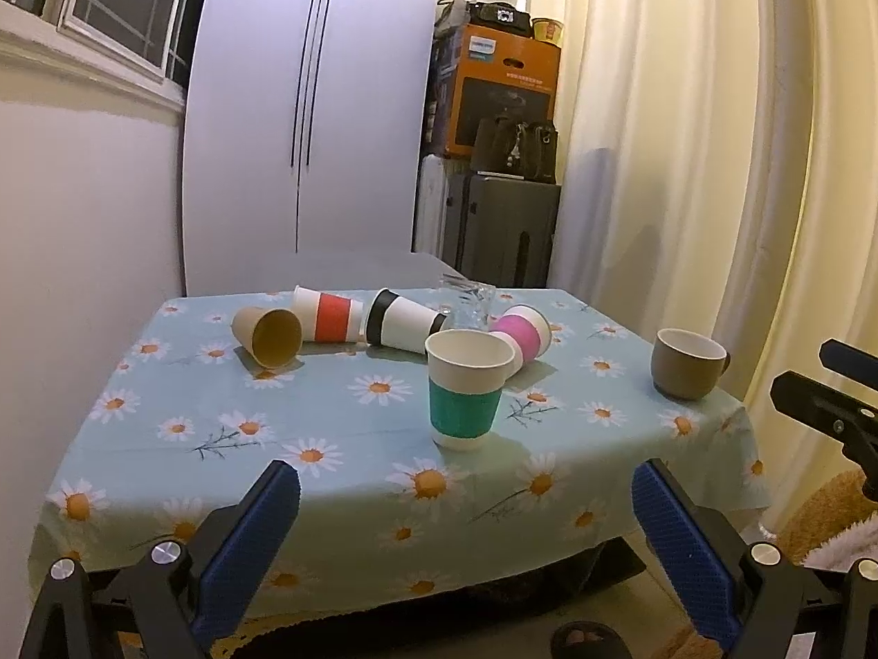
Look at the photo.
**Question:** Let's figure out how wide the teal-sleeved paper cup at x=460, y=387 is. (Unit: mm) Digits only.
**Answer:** 61

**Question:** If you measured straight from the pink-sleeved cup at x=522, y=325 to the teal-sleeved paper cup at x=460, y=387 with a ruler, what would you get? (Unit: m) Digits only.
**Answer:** 0.196

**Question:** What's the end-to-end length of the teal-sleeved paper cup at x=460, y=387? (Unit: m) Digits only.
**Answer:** 0.107

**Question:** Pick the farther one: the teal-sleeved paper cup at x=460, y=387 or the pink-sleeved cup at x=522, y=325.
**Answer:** pink-sleeved cup

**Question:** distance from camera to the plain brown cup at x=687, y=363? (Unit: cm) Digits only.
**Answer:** 47.5

